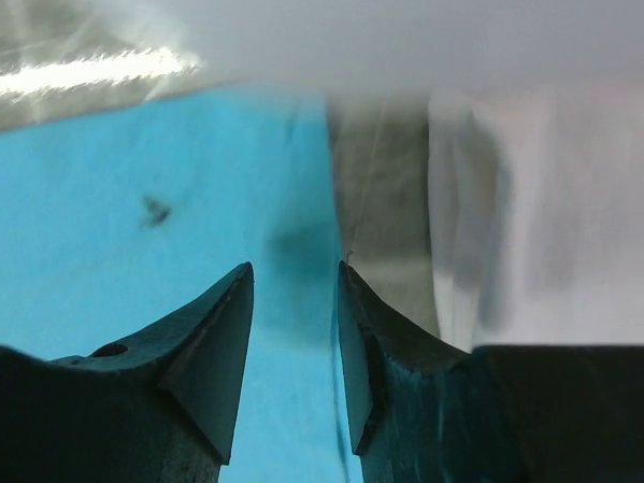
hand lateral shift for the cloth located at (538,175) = right by 2.9 inches
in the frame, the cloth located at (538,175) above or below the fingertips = above
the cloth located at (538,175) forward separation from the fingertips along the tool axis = 0.4 inches
